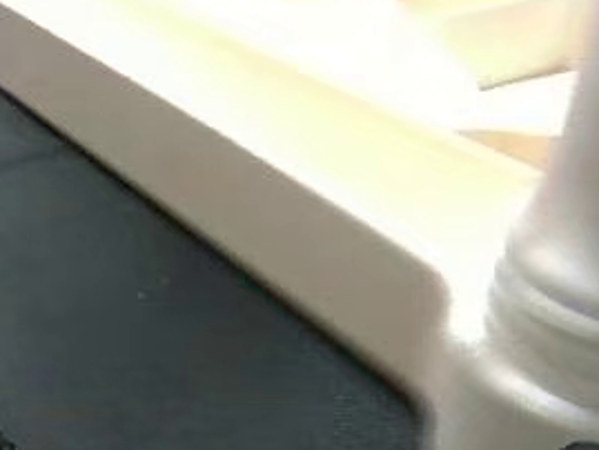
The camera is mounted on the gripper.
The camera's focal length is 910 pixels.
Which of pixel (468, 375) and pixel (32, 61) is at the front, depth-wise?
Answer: The nearer to the camera, of pixel (468, 375) and pixel (32, 61), is pixel (468, 375).
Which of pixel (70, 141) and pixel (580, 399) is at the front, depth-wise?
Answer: The nearer to the camera, of pixel (70, 141) and pixel (580, 399), is pixel (580, 399).
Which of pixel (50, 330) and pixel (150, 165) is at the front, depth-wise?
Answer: The nearer to the camera, of pixel (50, 330) and pixel (150, 165), is pixel (50, 330).
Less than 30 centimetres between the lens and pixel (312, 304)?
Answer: Yes.
